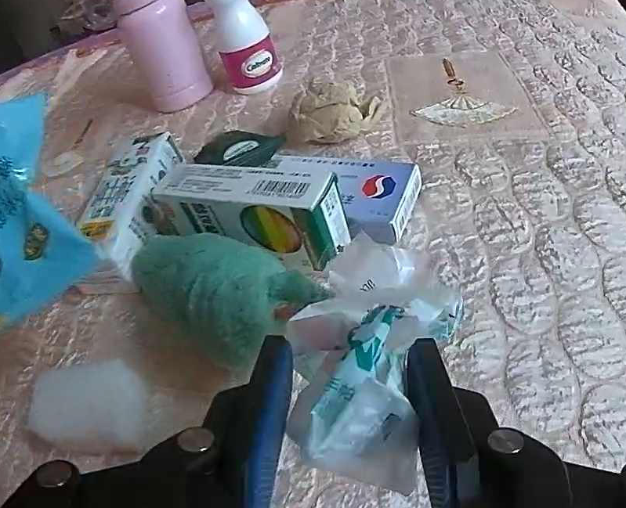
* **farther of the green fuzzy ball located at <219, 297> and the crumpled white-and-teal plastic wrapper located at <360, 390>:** The green fuzzy ball.
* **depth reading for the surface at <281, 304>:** 0.180 meters.
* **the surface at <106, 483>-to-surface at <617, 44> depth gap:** 0.259 meters.
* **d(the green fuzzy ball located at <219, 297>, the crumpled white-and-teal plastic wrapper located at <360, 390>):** 0.107 meters.
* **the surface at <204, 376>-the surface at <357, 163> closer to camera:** The surface at <204, 376>.
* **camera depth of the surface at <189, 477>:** 0.071 meters.
